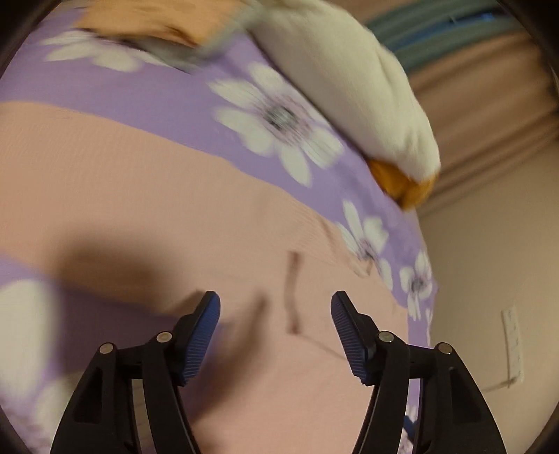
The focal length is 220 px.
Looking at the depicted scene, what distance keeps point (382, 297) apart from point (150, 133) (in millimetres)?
449

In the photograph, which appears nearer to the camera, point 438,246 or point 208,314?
point 208,314

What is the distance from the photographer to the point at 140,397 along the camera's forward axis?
84mm

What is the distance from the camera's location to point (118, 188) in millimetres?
126

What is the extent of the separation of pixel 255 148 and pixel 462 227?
1.46 meters

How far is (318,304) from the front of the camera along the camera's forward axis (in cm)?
23.9

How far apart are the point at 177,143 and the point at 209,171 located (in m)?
0.05

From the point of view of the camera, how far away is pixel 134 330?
105 mm

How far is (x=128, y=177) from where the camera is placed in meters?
0.14

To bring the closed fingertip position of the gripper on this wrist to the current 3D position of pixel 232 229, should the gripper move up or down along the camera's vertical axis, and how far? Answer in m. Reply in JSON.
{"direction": "up", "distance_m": 0.043}

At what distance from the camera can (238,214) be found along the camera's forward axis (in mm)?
206

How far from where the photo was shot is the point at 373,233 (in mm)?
434

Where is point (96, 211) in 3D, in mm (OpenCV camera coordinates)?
(-127, -19, 109)

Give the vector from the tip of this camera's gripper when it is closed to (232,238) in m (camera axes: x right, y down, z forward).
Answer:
(-0.041, -0.036, 0.060)

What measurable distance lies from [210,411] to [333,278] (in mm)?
221

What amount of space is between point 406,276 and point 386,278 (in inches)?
6.14

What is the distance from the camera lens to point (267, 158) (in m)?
0.28

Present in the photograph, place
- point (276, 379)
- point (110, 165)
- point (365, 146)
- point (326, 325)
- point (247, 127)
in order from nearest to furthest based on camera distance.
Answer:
point (110, 165)
point (276, 379)
point (326, 325)
point (247, 127)
point (365, 146)

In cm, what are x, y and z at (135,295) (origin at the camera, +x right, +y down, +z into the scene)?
(-9.3, 3.7, 11.4)

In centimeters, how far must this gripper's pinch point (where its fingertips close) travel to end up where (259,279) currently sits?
6.5

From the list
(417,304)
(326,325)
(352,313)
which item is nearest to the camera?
(352,313)

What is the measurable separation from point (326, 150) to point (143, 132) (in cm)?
29.7

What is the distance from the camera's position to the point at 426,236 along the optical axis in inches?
49.10

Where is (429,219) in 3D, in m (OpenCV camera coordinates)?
(1.093, -0.146, 1.285)

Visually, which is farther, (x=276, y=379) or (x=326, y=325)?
(x=326, y=325)

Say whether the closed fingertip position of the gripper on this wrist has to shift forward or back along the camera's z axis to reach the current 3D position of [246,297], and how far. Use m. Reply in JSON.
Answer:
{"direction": "forward", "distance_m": 0.045}

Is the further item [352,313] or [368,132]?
[368,132]
